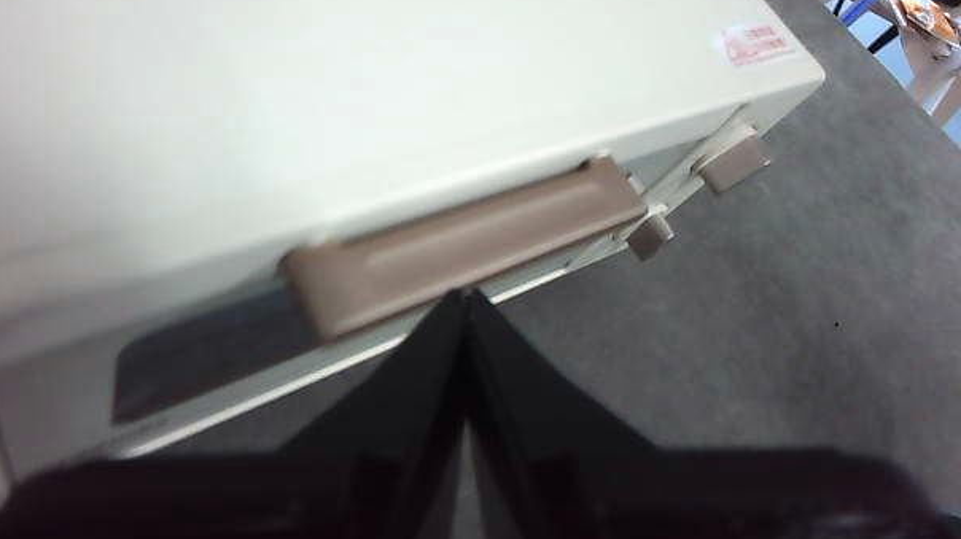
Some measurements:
Q1. Distance from the jaw tips to the beige handle at (462, 237) along the approach axis in cm?
A1. 10.2

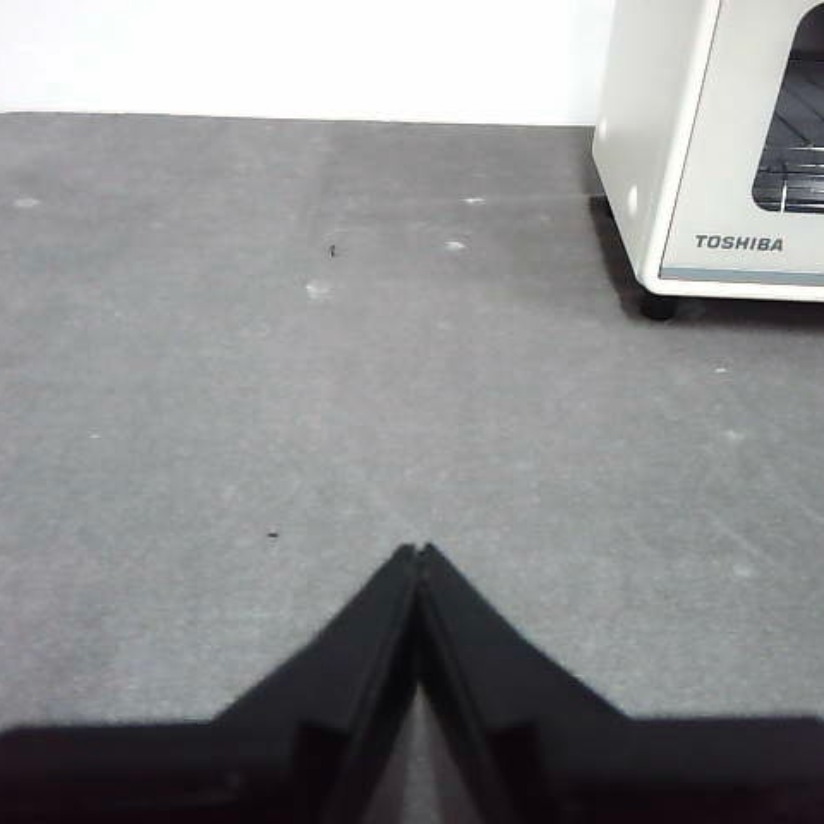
Q2. Distance from the jaw tips to the oven at (780, 146) along the approach axis in cm?
A2. 25.3

